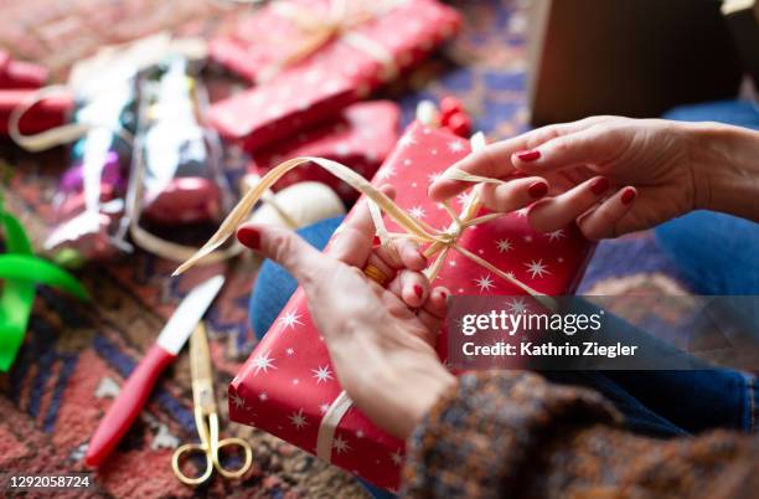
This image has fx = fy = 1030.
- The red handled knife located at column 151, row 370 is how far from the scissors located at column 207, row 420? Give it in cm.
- Around 6.2 centimetres, point to point.
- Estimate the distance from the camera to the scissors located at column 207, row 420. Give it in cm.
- Looks like 80.7 centimetres.
